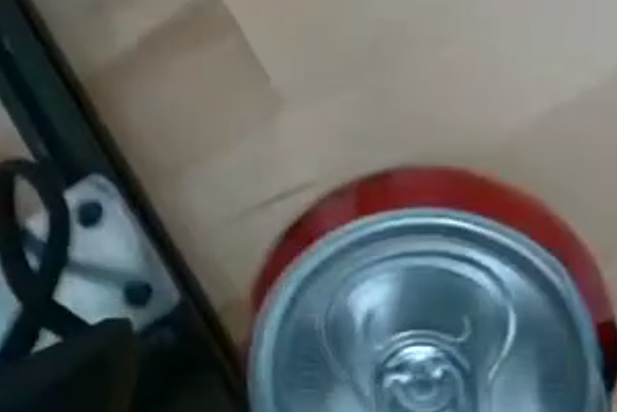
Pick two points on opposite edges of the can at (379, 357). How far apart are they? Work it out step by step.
True span ~ 5.6 cm
Edges: (251, 350), (613, 372)
Apparent span = sqrt((613 - 251)**2 + (372 - 350)**2) = 363 px
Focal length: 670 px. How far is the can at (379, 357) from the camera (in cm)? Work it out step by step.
Distance from the camera = focal length * true span / apparent span = 670 * 5.6 / 363 = 10.3 cm
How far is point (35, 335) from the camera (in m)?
0.203
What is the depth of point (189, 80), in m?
0.230
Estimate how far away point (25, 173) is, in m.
0.214
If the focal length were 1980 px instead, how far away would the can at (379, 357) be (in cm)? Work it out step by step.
Distance from the camera = focal length * true span / apparent span = 1980 * 5.6 / 363 = 30.5 cm
